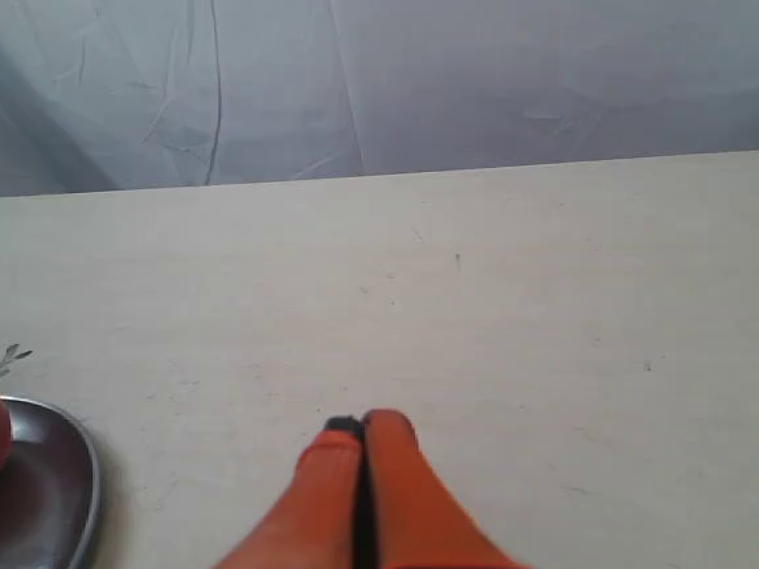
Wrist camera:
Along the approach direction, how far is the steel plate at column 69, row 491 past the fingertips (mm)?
About 208 mm
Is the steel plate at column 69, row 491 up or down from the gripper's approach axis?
Down
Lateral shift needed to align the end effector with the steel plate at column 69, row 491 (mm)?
Left 164 mm
